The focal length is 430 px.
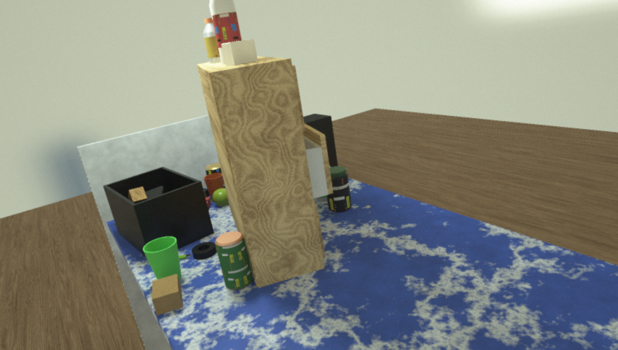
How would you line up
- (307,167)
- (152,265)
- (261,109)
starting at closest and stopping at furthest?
(261,109) → (307,167) → (152,265)

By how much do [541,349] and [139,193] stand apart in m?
1.100

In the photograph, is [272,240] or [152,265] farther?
[152,265]

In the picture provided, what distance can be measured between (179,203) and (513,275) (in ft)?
2.844

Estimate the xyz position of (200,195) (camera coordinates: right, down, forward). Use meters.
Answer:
(-0.318, 0.059, 1.251)

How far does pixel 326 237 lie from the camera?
116.3cm

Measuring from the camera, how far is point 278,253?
970 mm

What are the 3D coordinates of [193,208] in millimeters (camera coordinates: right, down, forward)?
(-337, 97, 1243)

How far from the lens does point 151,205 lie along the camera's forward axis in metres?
1.162

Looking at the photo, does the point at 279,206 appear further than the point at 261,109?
Yes

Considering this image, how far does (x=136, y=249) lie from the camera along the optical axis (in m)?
1.272

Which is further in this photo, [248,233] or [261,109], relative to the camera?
[248,233]

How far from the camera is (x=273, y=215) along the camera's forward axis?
0.941 metres

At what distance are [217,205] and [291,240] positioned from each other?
614 millimetres

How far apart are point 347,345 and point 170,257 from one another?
1.630 ft

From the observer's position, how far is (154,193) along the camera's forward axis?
135.4 cm

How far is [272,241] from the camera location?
958 millimetres

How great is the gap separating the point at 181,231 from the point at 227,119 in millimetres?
508

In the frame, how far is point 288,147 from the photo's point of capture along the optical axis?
2.980ft

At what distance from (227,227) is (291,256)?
403 millimetres

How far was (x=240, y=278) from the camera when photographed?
0.973 meters

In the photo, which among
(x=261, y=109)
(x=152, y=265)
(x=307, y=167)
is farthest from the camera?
(x=152, y=265)

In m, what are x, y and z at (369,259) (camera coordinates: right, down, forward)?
(0.146, 0.202, 1.023)
